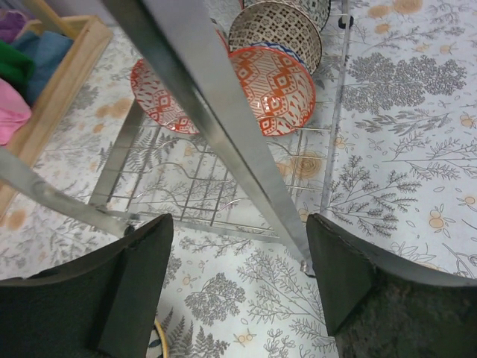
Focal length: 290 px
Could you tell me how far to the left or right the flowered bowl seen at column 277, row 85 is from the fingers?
right 1.8 in

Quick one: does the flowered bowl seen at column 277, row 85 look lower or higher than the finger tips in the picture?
higher

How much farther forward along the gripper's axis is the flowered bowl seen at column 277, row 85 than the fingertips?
9.7 in

